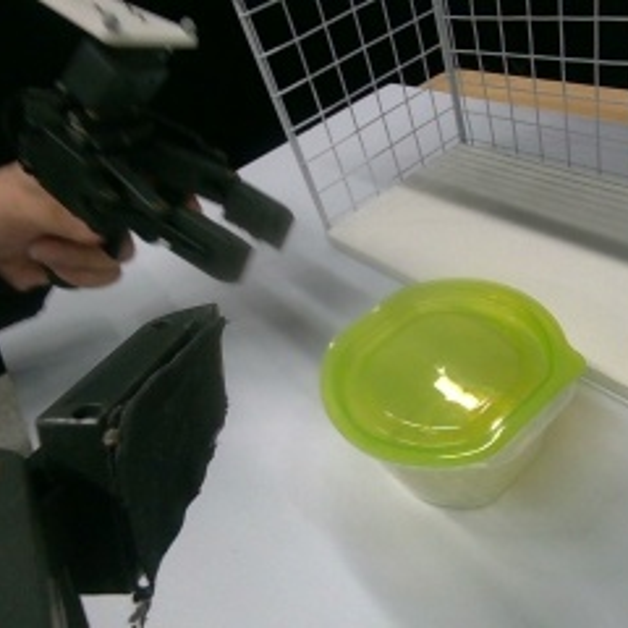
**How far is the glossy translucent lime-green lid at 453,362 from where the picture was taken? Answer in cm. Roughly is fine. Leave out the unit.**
25

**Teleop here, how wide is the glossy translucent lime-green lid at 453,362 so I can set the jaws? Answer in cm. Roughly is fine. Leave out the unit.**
10

